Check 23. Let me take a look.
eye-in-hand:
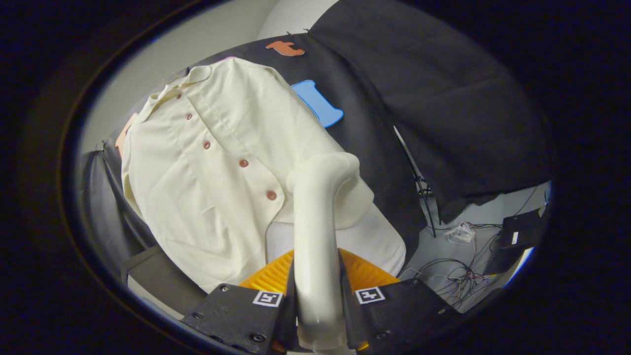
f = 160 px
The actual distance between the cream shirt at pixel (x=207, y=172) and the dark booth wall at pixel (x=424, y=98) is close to 37.2 in.
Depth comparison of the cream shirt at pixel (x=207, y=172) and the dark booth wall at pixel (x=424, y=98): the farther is the dark booth wall.
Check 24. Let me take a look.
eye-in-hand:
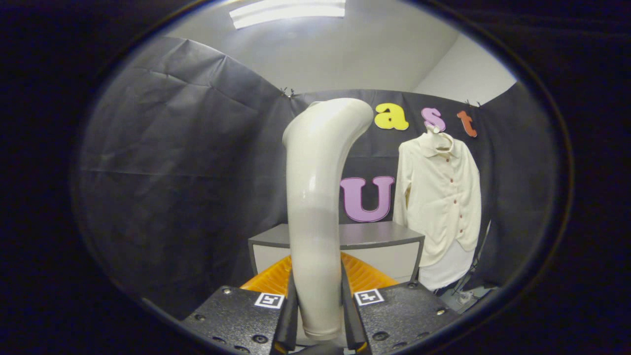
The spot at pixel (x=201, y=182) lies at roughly 16.4 in from the camera.
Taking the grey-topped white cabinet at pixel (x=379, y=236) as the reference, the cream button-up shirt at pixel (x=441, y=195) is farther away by 2.9 in.
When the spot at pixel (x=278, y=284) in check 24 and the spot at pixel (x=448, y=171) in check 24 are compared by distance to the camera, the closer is the spot at pixel (x=278, y=284) in check 24.
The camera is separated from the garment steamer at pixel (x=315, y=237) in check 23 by 4.4 in.
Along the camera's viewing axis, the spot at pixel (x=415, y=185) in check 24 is 20.8 in out.
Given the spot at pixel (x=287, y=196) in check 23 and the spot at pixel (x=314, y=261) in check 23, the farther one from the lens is the spot at pixel (x=287, y=196) in check 23.
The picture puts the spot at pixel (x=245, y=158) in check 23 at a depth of 9.3 in.
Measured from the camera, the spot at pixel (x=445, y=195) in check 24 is 19.6 in away.
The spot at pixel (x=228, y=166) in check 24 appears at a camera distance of 20.9 in.
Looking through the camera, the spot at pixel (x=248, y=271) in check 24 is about 21.0 in away.
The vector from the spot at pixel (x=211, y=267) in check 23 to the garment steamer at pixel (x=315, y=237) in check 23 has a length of 8.7 in.
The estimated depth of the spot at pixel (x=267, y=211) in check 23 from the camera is 9.1 in.
